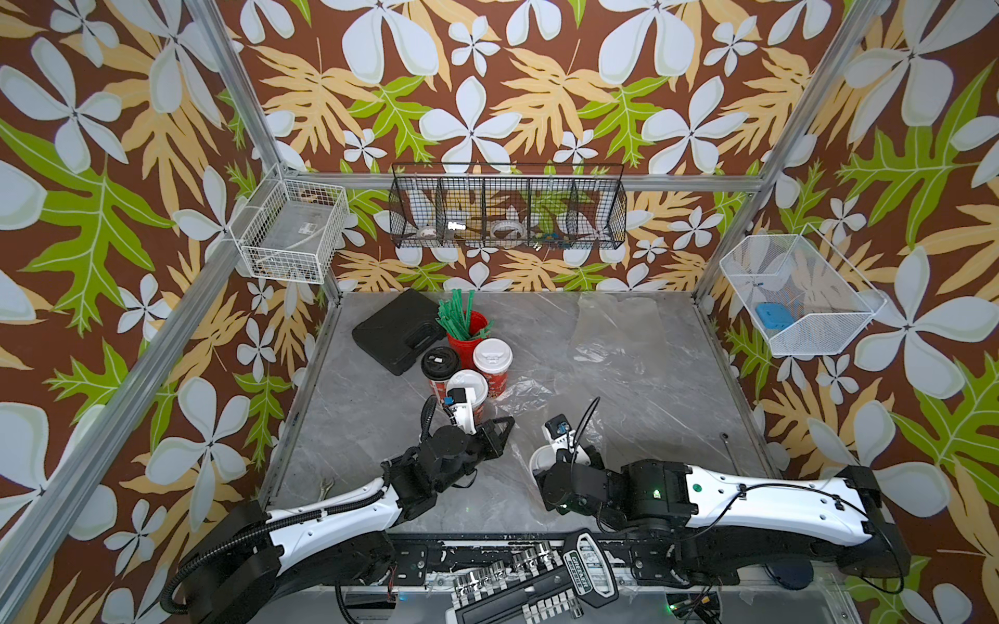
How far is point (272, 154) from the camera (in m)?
0.89
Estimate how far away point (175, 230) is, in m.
0.64
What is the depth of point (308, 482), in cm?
86.2
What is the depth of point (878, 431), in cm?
65.7
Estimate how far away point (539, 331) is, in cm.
112.9
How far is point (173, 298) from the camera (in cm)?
63.6
